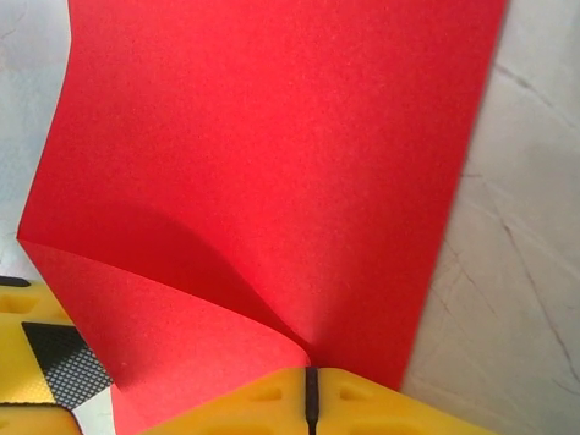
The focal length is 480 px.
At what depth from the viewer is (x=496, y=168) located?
6.4 centimetres

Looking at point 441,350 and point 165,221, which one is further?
point 165,221

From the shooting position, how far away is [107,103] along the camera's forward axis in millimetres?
107

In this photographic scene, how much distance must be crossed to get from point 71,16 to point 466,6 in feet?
0.296

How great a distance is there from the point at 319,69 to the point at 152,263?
0.060 m

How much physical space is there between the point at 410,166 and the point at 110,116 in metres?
0.070

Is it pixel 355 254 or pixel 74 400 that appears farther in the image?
pixel 74 400

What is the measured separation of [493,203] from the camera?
0.066 m

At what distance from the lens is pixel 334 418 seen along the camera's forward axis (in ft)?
0.229

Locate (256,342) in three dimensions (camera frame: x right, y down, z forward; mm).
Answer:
(-7, 26, 102)

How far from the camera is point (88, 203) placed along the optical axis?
116 millimetres

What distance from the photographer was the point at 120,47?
0.101 m

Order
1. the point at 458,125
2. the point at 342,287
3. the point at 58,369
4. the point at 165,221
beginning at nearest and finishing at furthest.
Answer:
the point at 458,125
the point at 342,287
the point at 165,221
the point at 58,369

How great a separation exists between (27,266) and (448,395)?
0.514 feet

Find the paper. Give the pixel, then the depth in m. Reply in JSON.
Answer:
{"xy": [286, 114], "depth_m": 0.082}

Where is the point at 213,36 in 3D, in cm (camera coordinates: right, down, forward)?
(-1.4, -3.2, 8.6)

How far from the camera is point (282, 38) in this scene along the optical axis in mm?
78

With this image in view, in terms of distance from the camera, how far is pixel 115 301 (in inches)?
4.48
